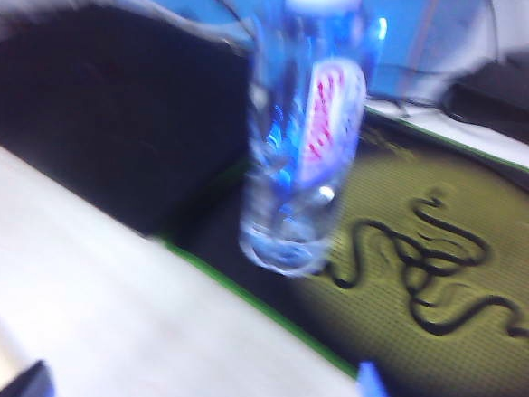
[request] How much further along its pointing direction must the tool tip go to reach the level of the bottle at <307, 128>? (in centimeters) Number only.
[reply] 12.1
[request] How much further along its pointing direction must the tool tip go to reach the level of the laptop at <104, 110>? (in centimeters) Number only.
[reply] 28.8
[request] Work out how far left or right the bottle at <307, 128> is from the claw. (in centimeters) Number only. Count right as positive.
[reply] 3.6
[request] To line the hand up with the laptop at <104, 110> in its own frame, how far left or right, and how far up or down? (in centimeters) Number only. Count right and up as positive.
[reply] (-12.2, -4.2)
